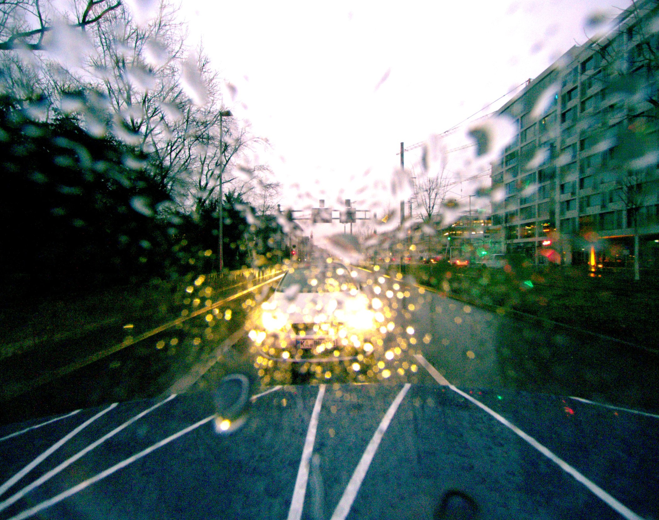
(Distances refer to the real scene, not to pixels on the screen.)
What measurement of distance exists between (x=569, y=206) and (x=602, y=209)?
17.5ft

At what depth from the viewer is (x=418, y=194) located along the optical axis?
45.0 feet

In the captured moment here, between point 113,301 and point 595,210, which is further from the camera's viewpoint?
point 595,210

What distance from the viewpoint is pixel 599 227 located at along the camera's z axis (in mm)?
35263

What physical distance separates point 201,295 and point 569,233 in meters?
51.6

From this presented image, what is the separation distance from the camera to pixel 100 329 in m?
5.00

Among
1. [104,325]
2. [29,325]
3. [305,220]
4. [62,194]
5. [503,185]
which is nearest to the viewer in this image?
[29,325]

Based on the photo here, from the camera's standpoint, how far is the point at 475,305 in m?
7.50

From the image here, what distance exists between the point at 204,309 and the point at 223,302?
1284mm

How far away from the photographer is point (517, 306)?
718cm

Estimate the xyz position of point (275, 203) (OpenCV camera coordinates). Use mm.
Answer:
(-6924, -7190, 31476)

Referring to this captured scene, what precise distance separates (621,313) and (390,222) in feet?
61.3

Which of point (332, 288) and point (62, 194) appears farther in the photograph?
point (62, 194)

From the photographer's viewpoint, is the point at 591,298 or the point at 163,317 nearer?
the point at 163,317

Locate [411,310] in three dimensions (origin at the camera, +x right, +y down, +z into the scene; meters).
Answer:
(2.47, 1.52, 7.57)

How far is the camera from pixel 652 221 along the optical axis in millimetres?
29573

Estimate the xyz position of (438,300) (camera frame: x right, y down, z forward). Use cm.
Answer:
(382, 144, 889)

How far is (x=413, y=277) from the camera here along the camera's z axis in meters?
16.5

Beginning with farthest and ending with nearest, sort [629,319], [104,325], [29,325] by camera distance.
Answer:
[629,319], [104,325], [29,325]

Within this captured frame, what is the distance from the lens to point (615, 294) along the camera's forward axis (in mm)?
9183

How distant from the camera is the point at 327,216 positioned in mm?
29029

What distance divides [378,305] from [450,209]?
8.88 metres

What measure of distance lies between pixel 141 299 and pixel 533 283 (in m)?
15.9
